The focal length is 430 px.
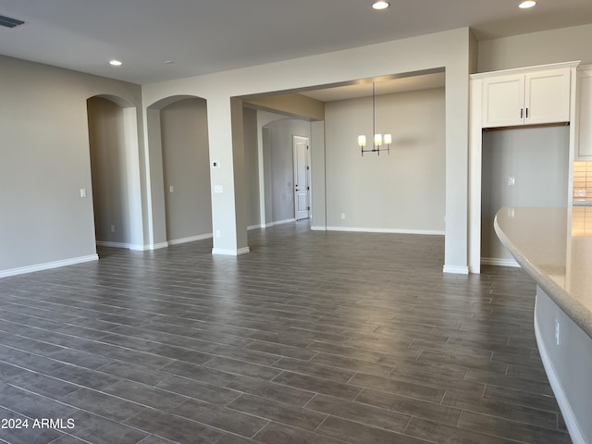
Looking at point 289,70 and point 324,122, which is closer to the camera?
point 289,70

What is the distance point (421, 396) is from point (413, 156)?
730 cm

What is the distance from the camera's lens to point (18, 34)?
4977 mm

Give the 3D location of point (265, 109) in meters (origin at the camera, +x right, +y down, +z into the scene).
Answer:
(-0.59, -2.20, 8.47)

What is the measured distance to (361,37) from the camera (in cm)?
536

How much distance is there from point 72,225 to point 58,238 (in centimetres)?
30

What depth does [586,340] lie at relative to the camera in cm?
172

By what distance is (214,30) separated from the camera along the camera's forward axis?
16.5 feet

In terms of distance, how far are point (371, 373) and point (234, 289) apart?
8.11 ft

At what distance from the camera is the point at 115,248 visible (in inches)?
327

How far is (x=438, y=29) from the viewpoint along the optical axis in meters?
5.12

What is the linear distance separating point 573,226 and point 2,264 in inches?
258

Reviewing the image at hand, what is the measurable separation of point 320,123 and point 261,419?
851 centimetres

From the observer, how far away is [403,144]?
9195 millimetres

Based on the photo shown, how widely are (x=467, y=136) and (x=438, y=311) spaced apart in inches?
95.5

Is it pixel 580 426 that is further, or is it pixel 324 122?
pixel 324 122

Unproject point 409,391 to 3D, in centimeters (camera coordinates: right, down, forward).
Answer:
(65, 97, 247)

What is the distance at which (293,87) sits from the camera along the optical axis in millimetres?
6375

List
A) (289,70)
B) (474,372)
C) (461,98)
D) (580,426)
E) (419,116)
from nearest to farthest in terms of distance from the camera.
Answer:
(580,426), (474,372), (461,98), (289,70), (419,116)

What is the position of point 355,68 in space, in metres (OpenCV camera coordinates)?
(0.81, -2.07, 5.84)

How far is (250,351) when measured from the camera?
313 centimetres

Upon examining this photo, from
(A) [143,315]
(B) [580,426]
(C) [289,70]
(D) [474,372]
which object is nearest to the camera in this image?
(B) [580,426]

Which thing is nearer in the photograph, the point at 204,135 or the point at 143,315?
the point at 143,315
